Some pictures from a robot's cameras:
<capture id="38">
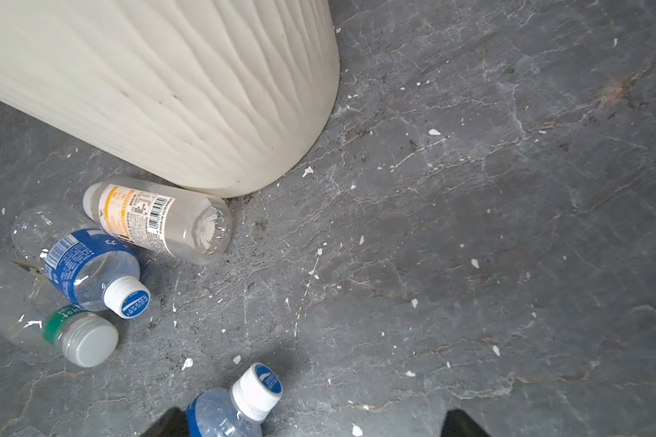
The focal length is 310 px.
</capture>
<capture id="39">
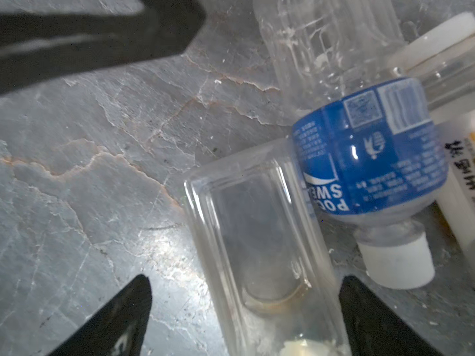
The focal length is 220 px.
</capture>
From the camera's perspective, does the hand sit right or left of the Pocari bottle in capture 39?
left
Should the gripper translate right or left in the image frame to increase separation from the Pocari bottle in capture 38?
right
